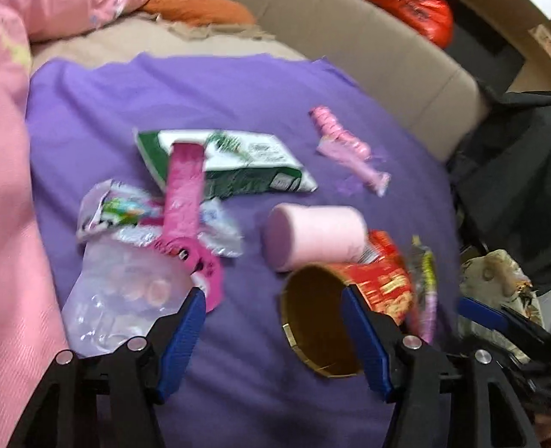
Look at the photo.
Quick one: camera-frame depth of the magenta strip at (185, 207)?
Roughly 14.2 centimeters from the viewpoint.
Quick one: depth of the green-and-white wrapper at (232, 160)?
Roughly 20.6 centimeters from the viewpoint.
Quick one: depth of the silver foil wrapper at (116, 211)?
Roughly 14.1 centimeters from the viewpoint.
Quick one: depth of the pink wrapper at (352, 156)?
Roughly 34.5 centimeters from the viewpoint.
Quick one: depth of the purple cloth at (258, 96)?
Roughly 38.2 centimeters from the viewpoint.
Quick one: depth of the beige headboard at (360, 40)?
Roughly 73.4 centimeters from the viewpoint.
